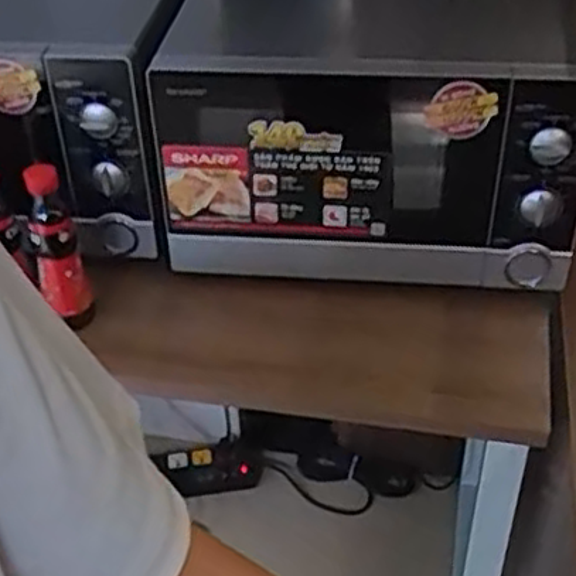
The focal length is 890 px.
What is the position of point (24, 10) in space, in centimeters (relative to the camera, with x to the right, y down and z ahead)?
(-38.2, -39.9, 132.9)

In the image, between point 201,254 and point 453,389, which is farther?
point 201,254

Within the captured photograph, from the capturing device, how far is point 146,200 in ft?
3.627

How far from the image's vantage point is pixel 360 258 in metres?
1.110

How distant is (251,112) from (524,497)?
61.6 centimetres

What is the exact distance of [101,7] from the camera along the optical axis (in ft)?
4.136

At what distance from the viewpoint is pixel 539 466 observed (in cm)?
110.7

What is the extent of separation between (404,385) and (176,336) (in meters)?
0.293

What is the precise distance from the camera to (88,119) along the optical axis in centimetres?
105.4

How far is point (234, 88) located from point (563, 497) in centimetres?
60.7

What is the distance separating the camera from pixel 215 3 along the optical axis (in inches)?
52.71

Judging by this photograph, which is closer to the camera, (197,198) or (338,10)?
(197,198)

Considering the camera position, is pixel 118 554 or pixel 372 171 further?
pixel 372 171

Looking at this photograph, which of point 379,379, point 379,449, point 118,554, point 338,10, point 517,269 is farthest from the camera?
point 379,449

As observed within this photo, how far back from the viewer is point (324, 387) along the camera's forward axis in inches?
39.38

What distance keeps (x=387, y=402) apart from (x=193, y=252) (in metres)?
0.322

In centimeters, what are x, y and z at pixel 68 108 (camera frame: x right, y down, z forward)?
(-25.6, -20.7, 105.7)

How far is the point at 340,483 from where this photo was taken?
1.914 metres

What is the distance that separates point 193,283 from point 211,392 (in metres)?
0.163

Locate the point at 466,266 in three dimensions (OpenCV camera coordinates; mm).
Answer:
(216, -24, 1087)

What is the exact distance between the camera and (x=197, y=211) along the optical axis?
1.089 metres

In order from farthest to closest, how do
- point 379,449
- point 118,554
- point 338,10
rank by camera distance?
point 379,449 > point 338,10 > point 118,554

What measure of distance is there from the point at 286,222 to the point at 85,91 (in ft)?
0.903
